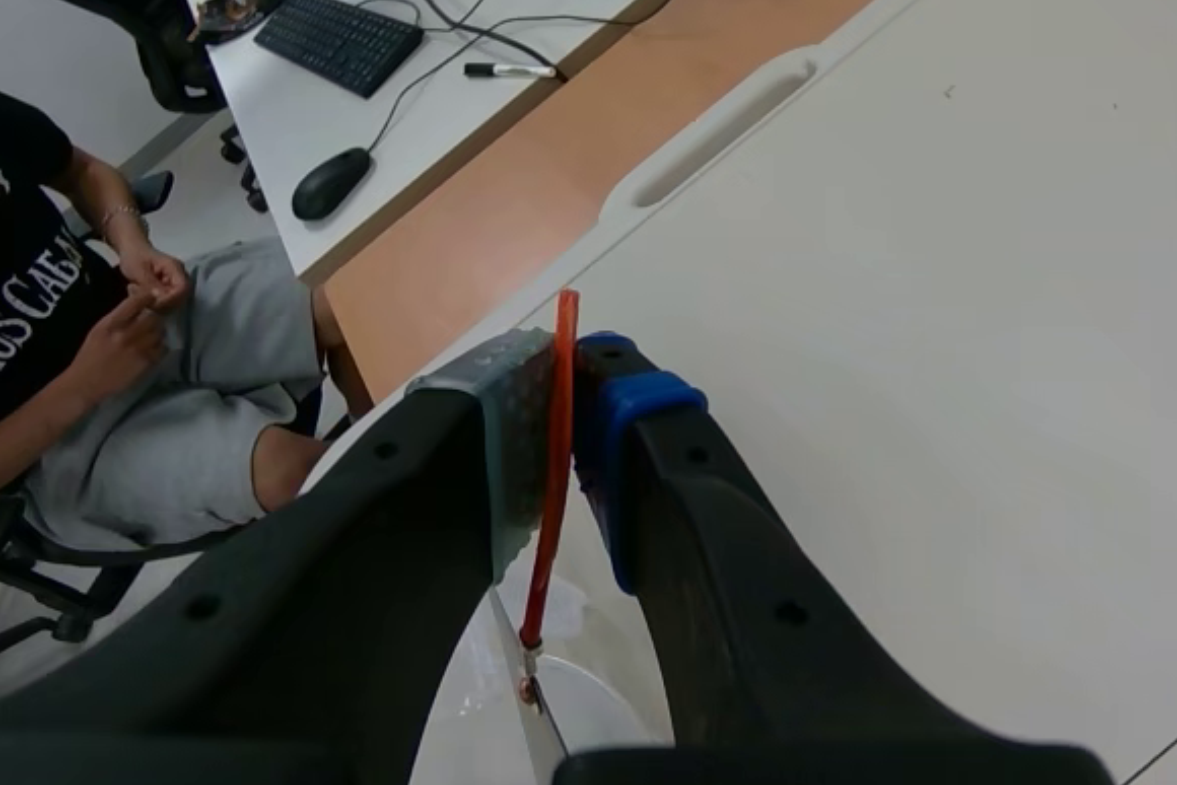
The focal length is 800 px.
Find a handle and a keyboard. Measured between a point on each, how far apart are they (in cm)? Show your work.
Handle: at (786, 74), depth ≈ 37.3 cm
Keyboard: at (354, 45), depth ≈ 102.6 cm
Gap in the image plane ≈ 51.4 cm
Depth gap = 102.6 - 37.3 = 65.3 cm
Distance = sqrt(gap in the image plane^2 + depth gap^2) = sqrt(51.4^2 + 65.3^2) = 83.1 cm
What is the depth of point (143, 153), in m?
2.739
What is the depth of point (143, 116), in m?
2.676
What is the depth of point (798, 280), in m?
0.303
